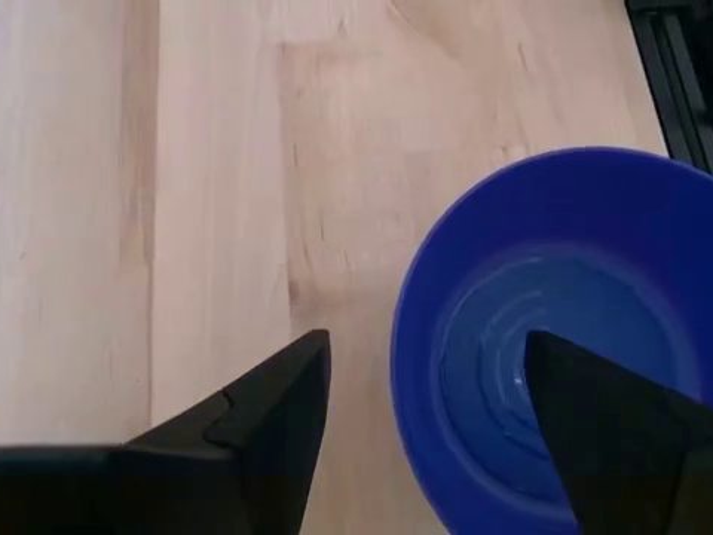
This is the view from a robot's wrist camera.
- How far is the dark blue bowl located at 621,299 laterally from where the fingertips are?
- From here, 6.8 cm right.
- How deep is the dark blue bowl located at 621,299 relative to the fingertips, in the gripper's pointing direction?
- 5.1 cm or so.
